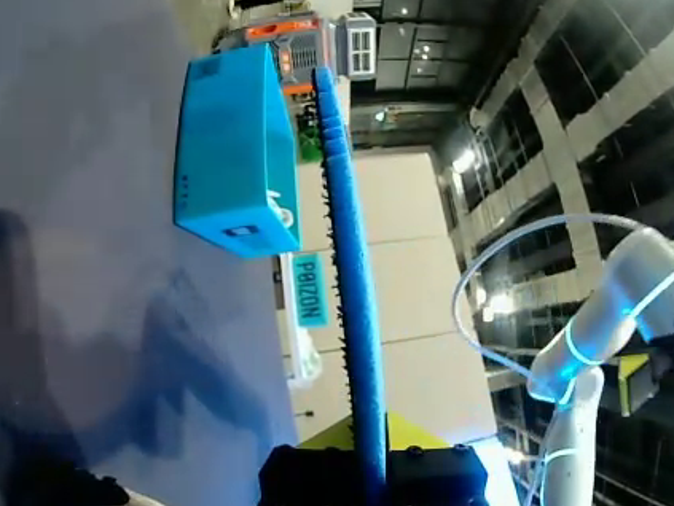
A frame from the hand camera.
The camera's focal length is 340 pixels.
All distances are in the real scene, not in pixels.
What is the direct line distance between point column 370, row 201 and point column 502, row 164? I get 4.797 metres.
camera to point column 176, row 245 distance pls I'd say 0.434 metres.
How do point column 134, row 116 and point column 555, row 35 compare, which is closer to the camera? It looks like point column 134, row 116 is nearer.
Point column 370, row 201 is less than 6 metres from camera, true? Answer yes or no. yes
Which of point column 502, row 164 and point column 136, row 128 is the camera farther from? Point column 502, row 164 lies farther out.
Distance from point column 136, row 128 to point column 164, row 185? ~0.097 metres
